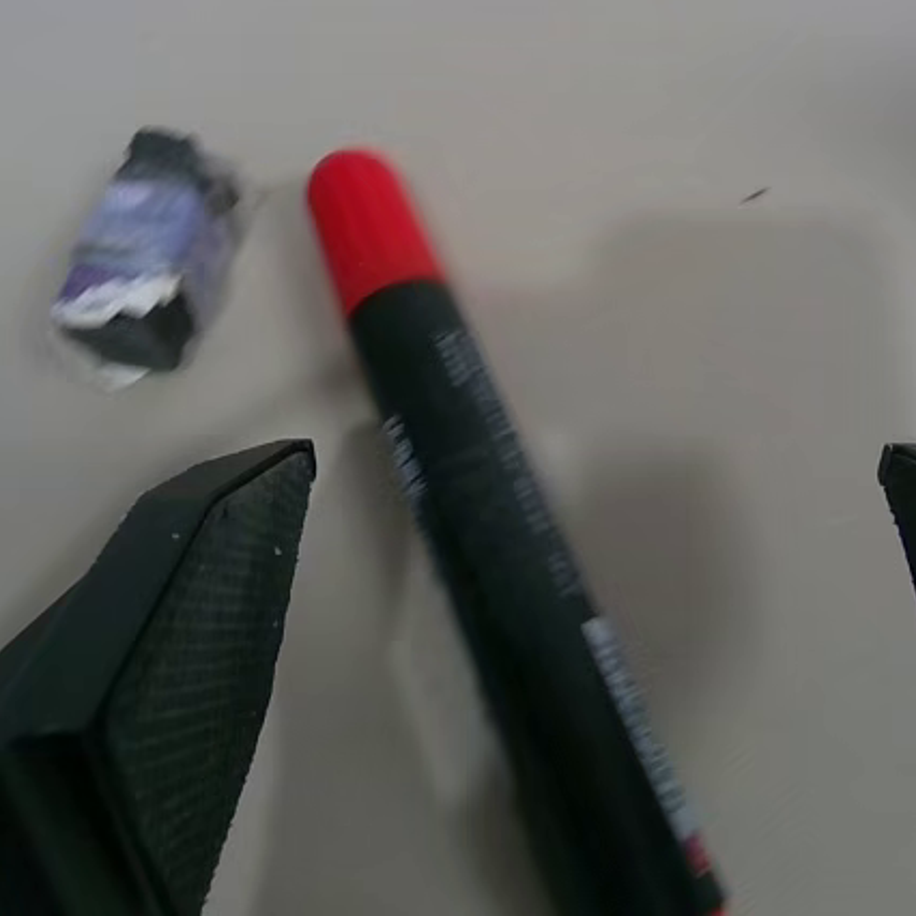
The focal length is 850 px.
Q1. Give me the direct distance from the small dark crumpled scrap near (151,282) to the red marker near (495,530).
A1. ~6.0 cm

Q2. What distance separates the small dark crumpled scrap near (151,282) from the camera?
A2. Around 11.7 cm.

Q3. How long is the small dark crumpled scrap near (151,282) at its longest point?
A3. Roughly 3.7 cm.

